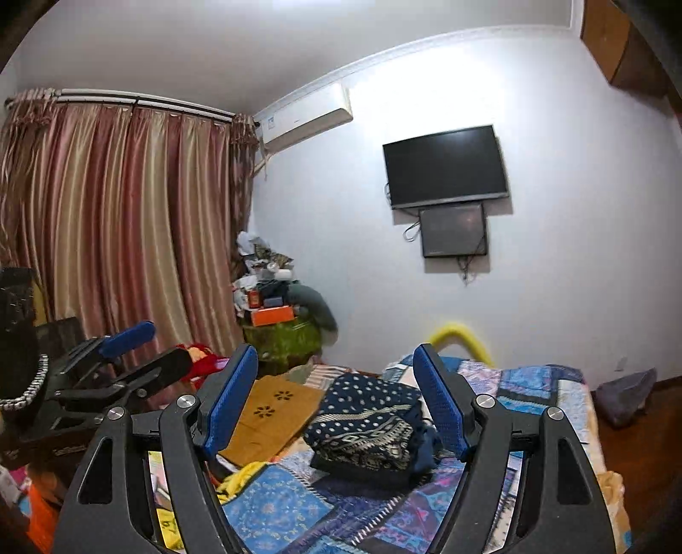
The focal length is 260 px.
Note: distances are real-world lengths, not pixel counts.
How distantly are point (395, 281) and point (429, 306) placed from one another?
268 millimetres

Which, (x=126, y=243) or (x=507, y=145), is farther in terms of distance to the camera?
(x=126, y=243)

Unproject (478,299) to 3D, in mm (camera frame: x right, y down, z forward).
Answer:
(849, 100, 1364)

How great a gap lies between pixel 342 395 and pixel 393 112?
67.14 inches

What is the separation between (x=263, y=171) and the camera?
7.111ft

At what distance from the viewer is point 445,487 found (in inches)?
13.73

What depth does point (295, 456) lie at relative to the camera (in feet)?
1.668

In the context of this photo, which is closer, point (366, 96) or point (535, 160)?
point (535, 160)

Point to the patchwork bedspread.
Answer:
[277, 507]

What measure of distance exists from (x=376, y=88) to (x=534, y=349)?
201.7cm

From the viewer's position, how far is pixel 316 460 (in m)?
0.486

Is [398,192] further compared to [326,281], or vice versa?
[326,281]

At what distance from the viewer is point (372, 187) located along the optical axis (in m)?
1.635

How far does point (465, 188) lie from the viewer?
126.1 cm

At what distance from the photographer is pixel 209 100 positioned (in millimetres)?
1689

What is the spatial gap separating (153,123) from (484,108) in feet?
7.475

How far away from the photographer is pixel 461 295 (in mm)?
1421

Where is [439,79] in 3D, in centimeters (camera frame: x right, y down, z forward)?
(70.3, -133.4, 123.2)
